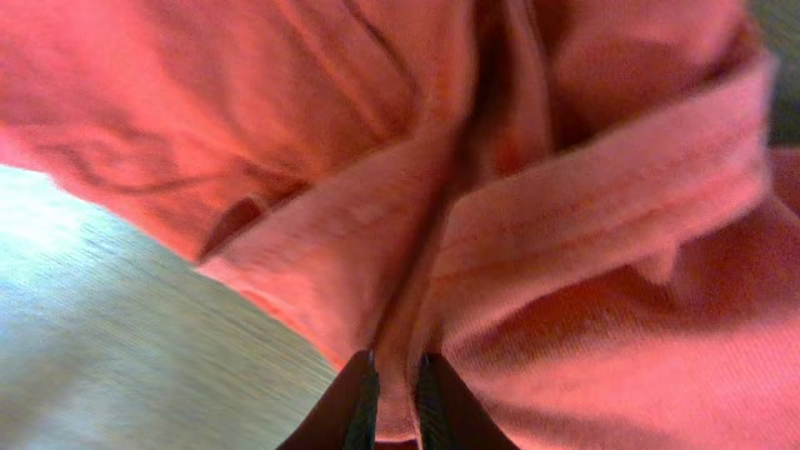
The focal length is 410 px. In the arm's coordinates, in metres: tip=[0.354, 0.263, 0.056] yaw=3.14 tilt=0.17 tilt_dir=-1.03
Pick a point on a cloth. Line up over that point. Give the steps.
Cloth: pixel (481, 164)
Where the gripper would land: (405, 309)
Gap right in the image ≈ 0.021 m
Gap up in the image ≈ 0.043 m
Image right, in the arm's axes = (cos(yaw), sin(yaw)) = (cos(3.14), sin(3.14)) = (-1.000, 0.002)
Image up, in the arm's axes = (-sin(yaw), cos(yaw)) = (-0.002, -1.000)
Move = gap right · image right + gap up · image up = 0.021 · (-1.000, 0.002) + 0.043 · (-0.002, -1.000) = (-0.021, -0.043) m
New position = tip + move = (0.354, 0.263) + (-0.021, -0.043) = (0.333, 0.220) m
Length of the move = √((-0.021)² + (-0.043)²) = 0.048 m
Lined up before moving (within 0.02 m)? 0.048 ≥ 0.02, so no
